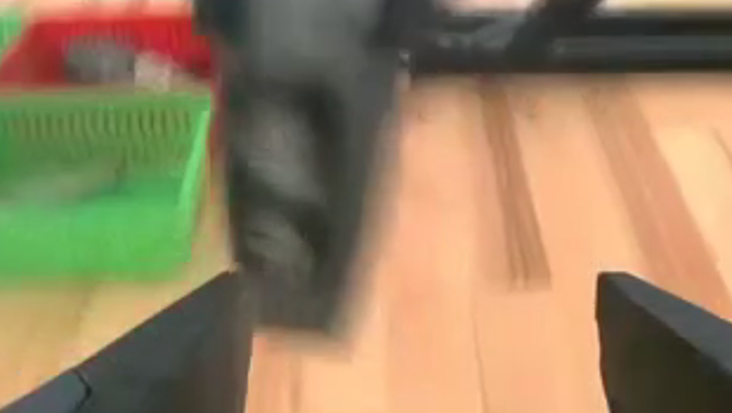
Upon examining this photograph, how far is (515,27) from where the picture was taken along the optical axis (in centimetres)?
55.8

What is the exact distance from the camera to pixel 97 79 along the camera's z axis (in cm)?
52.7

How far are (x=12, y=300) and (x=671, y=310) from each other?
15.28 inches

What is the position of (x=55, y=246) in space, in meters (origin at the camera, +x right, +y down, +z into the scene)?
(-0.159, 0.020, 0.393)

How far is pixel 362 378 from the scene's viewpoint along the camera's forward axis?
0.362 meters

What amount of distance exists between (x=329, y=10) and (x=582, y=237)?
30.1 centimetres

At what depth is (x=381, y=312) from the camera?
0.393 metres

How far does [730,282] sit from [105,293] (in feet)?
1.080

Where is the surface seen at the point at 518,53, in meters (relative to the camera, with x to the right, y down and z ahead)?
(0.112, -0.113, 0.558)

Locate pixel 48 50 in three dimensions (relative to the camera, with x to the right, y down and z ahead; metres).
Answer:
(-0.229, -0.113, 0.545)

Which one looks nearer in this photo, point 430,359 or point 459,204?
point 430,359

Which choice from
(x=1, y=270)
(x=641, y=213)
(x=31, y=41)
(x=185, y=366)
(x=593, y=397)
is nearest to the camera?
(x=185, y=366)

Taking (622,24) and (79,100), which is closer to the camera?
(79,100)

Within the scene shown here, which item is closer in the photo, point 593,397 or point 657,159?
point 593,397

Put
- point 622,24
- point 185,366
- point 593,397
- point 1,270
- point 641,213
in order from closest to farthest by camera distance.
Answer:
point 185,366
point 593,397
point 1,270
point 641,213
point 622,24

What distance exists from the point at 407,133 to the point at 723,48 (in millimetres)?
247

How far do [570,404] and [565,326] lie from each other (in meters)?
0.046

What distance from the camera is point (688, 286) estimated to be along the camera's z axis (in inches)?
15.68

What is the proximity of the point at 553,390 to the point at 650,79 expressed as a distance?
29.8 cm

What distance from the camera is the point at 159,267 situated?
410mm

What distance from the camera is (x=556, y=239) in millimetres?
431

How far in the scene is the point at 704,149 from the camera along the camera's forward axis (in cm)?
48.8

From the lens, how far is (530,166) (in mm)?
482
